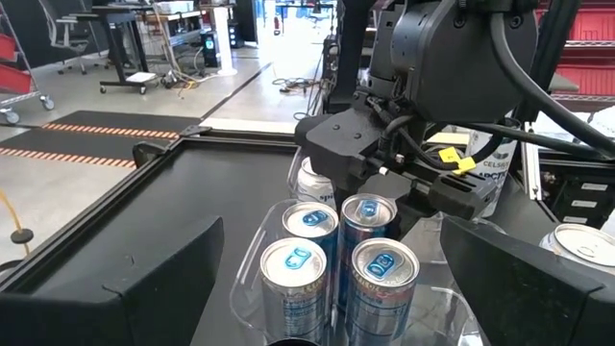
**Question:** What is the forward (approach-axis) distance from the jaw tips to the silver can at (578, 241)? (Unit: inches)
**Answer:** The silver can at (578, 241): 6.0 inches.

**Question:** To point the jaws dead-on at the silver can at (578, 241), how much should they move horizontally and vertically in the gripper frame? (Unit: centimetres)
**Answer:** Shift 23.7 centimetres right and 9.9 centimetres down.

